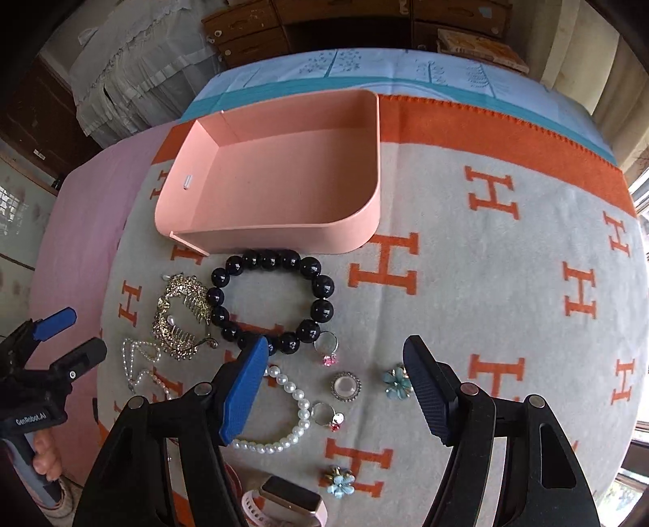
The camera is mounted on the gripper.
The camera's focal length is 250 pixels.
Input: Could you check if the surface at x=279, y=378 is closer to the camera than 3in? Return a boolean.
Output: False
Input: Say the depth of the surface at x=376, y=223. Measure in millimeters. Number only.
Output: 167
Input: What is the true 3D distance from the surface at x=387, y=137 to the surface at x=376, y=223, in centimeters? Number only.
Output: 9.4
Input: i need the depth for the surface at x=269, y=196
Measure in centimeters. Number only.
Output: 19.6
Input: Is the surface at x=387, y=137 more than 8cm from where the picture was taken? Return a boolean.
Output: True
